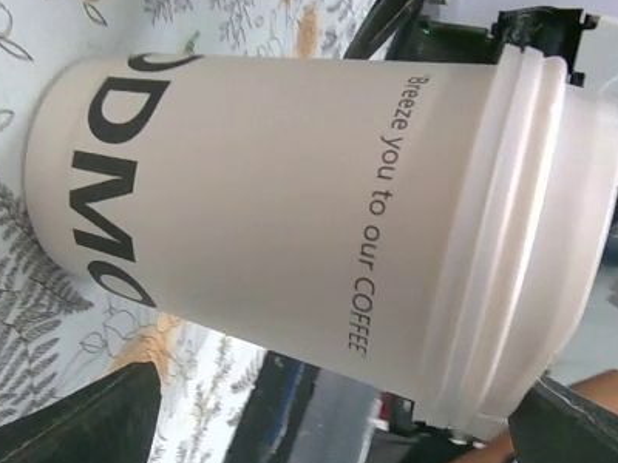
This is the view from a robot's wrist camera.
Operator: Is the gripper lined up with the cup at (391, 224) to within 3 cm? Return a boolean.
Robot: false
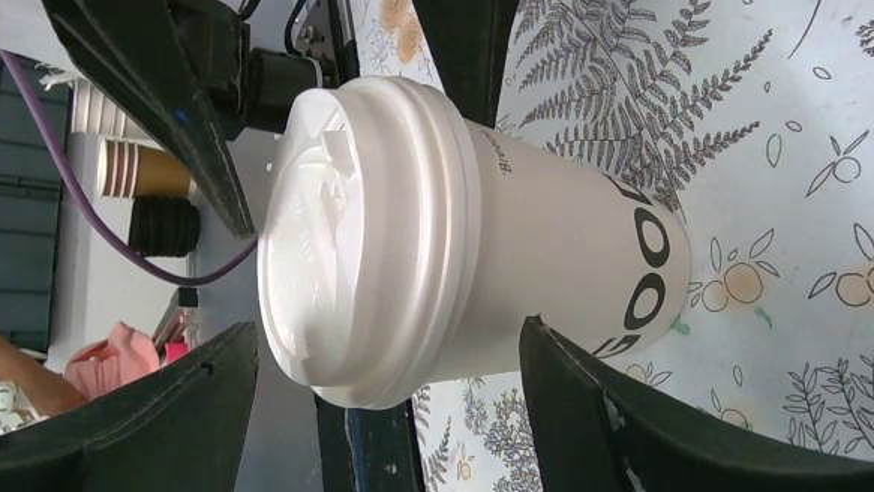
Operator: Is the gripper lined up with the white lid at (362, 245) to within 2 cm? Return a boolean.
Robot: false
